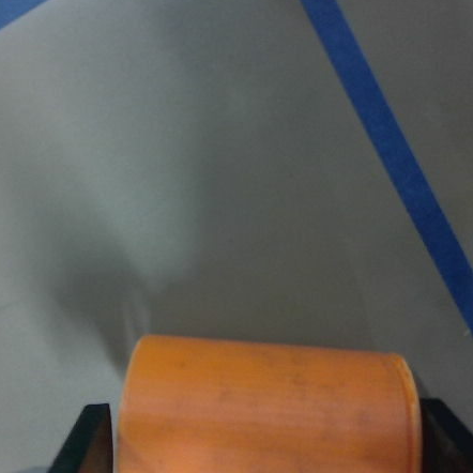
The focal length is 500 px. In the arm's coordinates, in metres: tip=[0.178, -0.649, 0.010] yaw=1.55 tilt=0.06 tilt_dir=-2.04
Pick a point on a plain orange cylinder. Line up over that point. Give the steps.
Plain orange cylinder: pixel (220, 414)
Where the gripper would land: (258, 413)
Offset right in the image: about -0.010 m
Offset up in the image: about 0.012 m
Image right, in the arm's axes = (cos(yaw), sin(yaw)) = (cos(1.55), sin(1.55)) = (0.021, 1.000)
Image up, in the arm's axes = (-sin(yaw), cos(yaw)) = (-1.000, 0.021)
Move = offset right * image right + offset up * image up = -0.010 * (0.021, 1.000) + 0.012 * (-1.000, 0.021) = (-0.012, -0.010) m
Goal = tip + move = (0.178, -0.649) + (-0.012, -0.010) = (0.166, -0.659) m
Length of the move = sqrt((-0.012)^2 + (-0.010)^2) = 0.016 m
Already lined up (within 0.02 m)? 0.016 < 0.02, so yes
